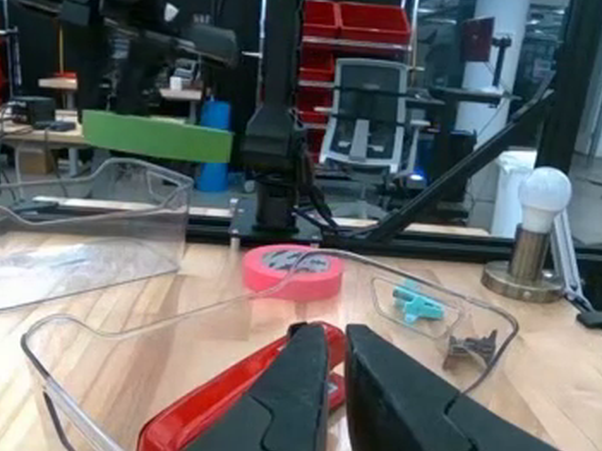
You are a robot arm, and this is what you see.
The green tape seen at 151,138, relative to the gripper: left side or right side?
left

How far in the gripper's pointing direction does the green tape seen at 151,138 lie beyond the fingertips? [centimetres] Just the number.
33.4

